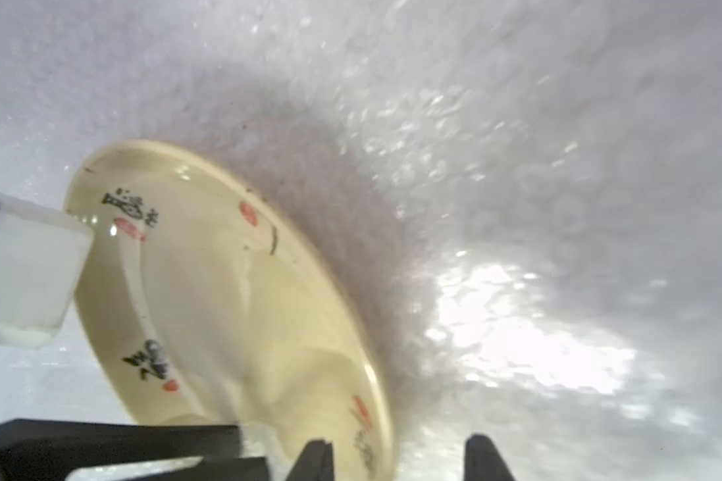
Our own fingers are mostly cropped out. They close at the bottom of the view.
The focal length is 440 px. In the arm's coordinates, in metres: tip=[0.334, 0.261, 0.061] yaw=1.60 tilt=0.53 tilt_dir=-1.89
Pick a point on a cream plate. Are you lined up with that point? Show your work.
Cream plate: at (224, 327)
Spot straight below the gripper: (470, 355)
Error right in the image ≈ -0.093 m
Error up in the image ≈ -0.012 m, after correcting for the viewing angle (in raw pixels, the point is above the landing spot)
Image right, in the arm's axes = (cos(yaw), sin(yaw)) = (cos(1.60), sin(1.60)) = (-0.029, 1.000)
Image up, in the arm's axes = (-sin(yaw), cos(yaw)) = (-1.000, -0.029)
Move = error right × image right + error up × image up = -0.093 × (-0.029, 1.000) + (-0.012) × (-1.000, -0.029) = (0.015, -0.093) m
Target = tip + move = (0.334, 0.261) + (0.015, -0.093) = (0.349, 0.168) m
Distance to move = √(0.015² + (-0.093)²) = 0.094 m
Lined up (within 0.02 m)? 0.094 ≥ 0.02, so no
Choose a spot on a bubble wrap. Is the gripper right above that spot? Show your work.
Bubble wrap: at (618, 83)
Spot straight below the gripper: (470, 355)
Error right in the image ≈ 0.030 m
Error up in the image ≈ 0.074 m
Image right, in the arm's axes = (cos(yaw), sin(yaw)) = (cos(1.60), sin(1.60)) = (-0.029, 1.000)
Image up, in the arm's axes = (-sin(yaw), cos(yaw)) = (-1.000, -0.029)
Move = error right × image right + error up × image up = 0.030 × (-0.029, 1.000) + 0.074 × (-1.000, -0.029) = (-0.075, 0.028) m
Target = tip + move = (0.334, 0.261) + (-0.075, 0.028) = (0.259, 0.289) m
Distance to move = √((-0.075)² + 0.028²) = 0.080 m
Lined up (within 0.02 m)? 0.080 ≥ 0.02, so no
